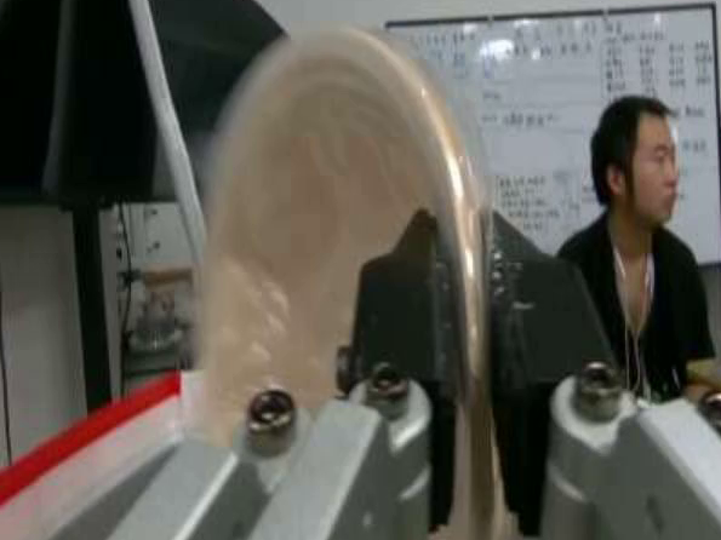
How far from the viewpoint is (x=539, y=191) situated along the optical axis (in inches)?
97.45

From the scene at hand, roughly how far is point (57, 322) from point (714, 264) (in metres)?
2.540

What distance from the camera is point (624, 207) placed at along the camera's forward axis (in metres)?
1.500

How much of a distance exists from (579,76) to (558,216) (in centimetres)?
46.9

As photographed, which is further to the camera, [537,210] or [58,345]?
[537,210]

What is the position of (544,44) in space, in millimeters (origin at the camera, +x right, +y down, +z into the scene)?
(805, -739, 2444)

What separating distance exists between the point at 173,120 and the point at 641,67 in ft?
6.943

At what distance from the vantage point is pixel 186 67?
1227 mm

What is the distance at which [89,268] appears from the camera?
50.33 inches

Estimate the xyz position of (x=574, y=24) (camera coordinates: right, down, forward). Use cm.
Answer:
(94.3, -80.8, 244.3)

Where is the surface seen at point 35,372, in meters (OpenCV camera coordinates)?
(-0.588, 0.138, 1.123)

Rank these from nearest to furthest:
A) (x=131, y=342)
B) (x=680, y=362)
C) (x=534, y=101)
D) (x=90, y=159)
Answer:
(x=90, y=159), (x=680, y=362), (x=131, y=342), (x=534, y=101)

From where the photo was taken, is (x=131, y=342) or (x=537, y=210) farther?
(x=537, y=210)

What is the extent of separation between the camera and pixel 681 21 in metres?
2.450

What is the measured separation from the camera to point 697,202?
8.167 ft

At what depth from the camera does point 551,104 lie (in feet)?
8.055

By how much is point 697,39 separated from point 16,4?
2593 mm

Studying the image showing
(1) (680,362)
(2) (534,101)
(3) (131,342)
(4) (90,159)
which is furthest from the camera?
(2) (534,101)

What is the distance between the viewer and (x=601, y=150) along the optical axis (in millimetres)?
1515

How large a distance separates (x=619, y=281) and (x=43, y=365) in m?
1.379

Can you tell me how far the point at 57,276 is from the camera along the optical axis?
1.201m

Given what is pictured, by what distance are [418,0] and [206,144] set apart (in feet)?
5.086
